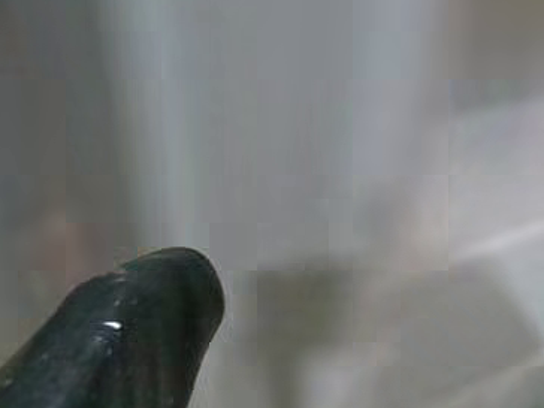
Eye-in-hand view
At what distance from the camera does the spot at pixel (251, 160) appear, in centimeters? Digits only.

20.5

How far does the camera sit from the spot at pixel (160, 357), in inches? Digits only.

3.2

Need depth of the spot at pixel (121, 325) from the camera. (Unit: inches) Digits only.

2.8

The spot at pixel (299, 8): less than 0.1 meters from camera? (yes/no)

No.

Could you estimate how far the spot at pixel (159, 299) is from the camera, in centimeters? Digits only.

8.1

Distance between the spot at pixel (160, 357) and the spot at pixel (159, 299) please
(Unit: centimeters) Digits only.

0.8

